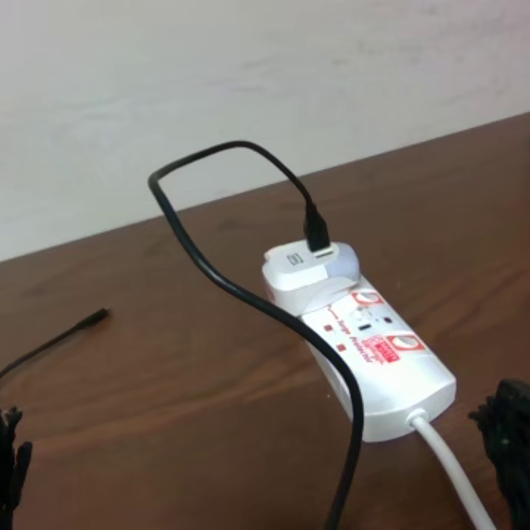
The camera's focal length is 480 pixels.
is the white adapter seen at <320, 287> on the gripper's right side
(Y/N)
Y.
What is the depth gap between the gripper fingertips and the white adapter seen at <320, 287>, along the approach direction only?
23.4 centimetres.
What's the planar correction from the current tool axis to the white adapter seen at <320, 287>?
6.1 centimetres to the right, then 8.8 centimetres down.
